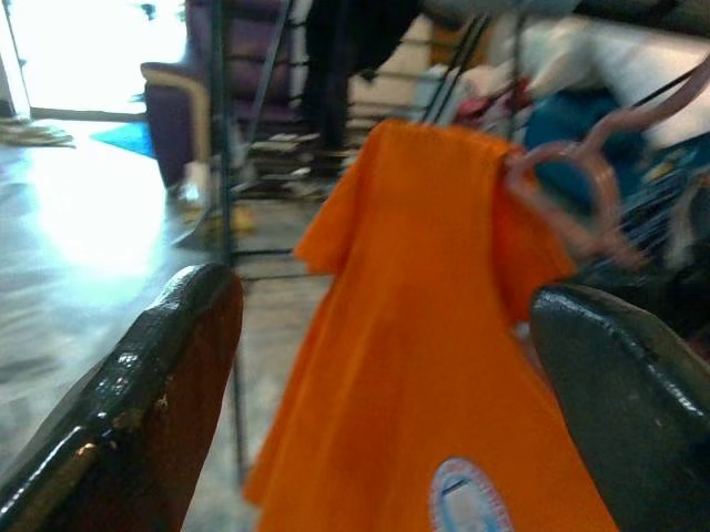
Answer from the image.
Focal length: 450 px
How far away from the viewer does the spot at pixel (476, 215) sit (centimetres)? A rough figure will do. 28
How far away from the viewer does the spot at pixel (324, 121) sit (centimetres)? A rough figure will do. 89
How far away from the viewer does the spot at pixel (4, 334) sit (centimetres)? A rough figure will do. 99
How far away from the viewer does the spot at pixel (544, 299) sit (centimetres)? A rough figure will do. 10
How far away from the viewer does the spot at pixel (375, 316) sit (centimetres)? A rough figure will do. 38
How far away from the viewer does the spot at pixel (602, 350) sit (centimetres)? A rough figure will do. 7
